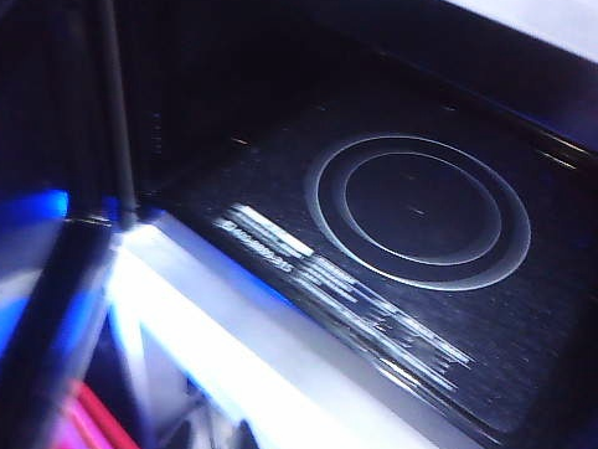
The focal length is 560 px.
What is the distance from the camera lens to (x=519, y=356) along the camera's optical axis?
348mm

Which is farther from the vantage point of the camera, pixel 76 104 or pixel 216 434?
pixel 216 434

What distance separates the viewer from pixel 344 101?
19.86 inches

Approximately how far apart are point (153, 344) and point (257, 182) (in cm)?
25.7

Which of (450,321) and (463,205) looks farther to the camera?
(463,205)

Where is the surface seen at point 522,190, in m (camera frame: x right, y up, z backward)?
(0.172, 0.027, -0.446)

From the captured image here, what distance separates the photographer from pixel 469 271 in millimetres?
389

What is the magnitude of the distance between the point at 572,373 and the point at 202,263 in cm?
24.3

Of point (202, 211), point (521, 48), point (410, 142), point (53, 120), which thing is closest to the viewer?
point (521, 48)

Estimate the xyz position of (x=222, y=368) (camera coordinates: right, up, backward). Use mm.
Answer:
(-53, -100, -391)

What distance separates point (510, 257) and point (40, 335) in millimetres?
326

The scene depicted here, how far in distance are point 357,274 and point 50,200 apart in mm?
207

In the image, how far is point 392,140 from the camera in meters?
0.474

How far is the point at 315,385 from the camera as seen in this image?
368 mm

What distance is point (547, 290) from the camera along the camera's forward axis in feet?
1.259

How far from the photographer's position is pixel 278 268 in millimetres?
373

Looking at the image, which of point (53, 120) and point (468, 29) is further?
point (53, 120)

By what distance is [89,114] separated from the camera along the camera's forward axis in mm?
334

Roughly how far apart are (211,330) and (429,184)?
0.200m

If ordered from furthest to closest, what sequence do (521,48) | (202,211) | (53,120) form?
(202,211) > (53,120) > (521,48)

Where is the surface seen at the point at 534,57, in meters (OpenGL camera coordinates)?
(0.072, 0.051, -0.177)

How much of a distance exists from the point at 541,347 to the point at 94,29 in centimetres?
31.7

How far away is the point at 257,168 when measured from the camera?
1.421ft
